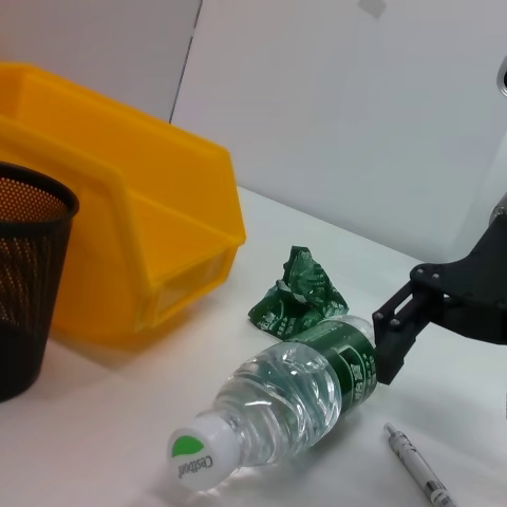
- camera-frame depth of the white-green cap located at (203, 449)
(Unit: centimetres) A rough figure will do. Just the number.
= 30
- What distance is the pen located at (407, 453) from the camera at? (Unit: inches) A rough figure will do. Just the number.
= 16
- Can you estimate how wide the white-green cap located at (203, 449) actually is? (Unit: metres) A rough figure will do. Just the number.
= 0.04
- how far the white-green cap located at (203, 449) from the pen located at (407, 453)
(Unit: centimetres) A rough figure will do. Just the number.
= 16
